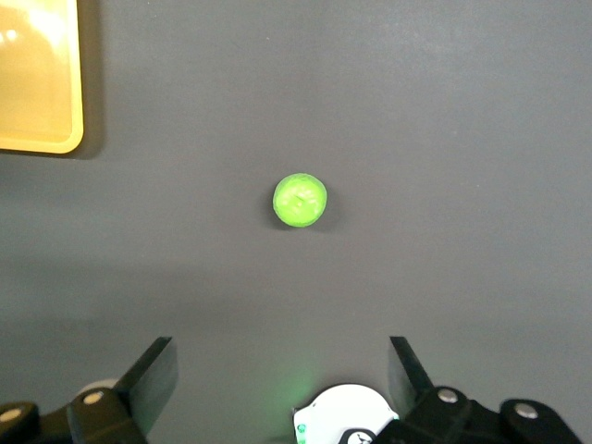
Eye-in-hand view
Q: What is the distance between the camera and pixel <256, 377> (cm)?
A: 59.9cm or so.
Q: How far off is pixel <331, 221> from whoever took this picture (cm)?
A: 53.8cm or so.
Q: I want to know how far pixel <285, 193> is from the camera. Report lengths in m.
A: Estimated at 0.463m.
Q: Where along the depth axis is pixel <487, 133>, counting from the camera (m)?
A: About 0.509m from the camera.
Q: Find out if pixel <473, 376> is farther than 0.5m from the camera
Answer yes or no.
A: yes
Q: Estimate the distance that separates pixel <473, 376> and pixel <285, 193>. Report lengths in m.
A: 0.451m
